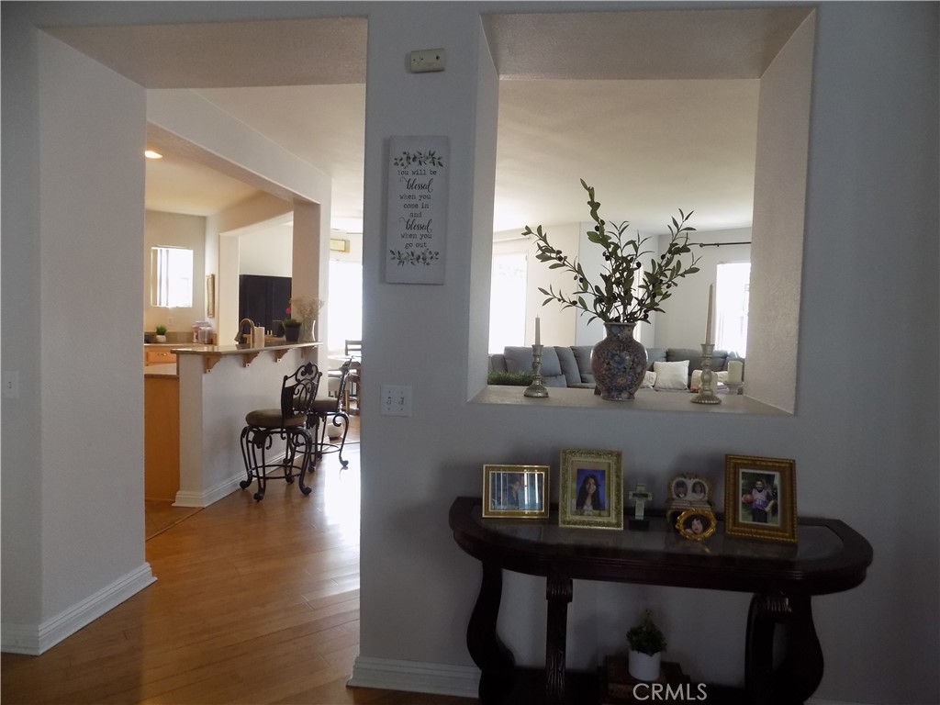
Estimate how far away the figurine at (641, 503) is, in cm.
192.5
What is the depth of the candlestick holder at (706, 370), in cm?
241.7
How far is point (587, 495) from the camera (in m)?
1.92
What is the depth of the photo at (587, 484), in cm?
194.6
